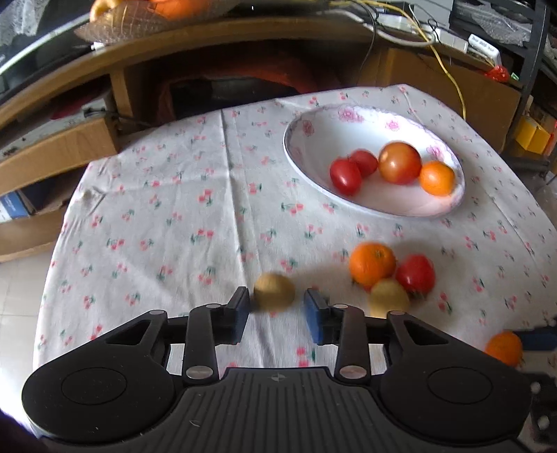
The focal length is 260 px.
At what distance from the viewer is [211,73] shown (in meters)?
0.333

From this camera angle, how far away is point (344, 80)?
48.1cm

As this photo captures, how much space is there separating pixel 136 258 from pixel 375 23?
0.402m

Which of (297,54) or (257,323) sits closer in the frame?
(257,323)

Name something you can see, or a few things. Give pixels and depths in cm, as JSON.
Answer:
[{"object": "flowered bowl", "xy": [348, 117], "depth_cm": 28.0}, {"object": "small tan fruit", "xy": [274, 291], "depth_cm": 15.1}, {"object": "red tomato", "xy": [416, 274], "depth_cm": 15.2}, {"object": "cherry-print tablecloth", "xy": [167, 216], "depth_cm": 21.2}, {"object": "yellowish fruit", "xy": [388, 298], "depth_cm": 14.4}]

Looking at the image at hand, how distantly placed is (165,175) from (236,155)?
0.079 meters

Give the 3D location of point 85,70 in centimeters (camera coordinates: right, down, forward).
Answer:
(-22.5, -19.2, 19.4)

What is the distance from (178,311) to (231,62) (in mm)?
378

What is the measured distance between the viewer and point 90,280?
0.554ft

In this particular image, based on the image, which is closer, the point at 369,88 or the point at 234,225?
the point at 234,225

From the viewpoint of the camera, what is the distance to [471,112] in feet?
1.283

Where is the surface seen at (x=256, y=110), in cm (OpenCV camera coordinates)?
(-2.9, -16.9, 32.5)

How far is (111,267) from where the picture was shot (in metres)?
0.178

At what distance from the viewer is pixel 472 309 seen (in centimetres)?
15.6

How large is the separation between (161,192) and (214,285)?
0.116 metres

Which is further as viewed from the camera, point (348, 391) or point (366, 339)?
point (366, 339)

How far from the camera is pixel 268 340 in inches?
5.97

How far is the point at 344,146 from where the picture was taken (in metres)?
0.268
